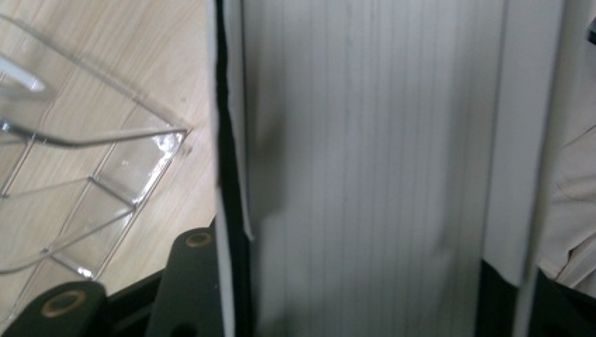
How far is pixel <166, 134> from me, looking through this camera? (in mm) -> 248 mm
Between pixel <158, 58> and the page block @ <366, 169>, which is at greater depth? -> pixel <158, 58>
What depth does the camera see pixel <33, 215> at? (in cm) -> 25.8 cm
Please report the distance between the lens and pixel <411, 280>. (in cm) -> 6.2 cm
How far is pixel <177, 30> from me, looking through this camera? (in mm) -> 233 mm
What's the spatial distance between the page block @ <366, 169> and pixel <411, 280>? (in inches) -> 1.0 in
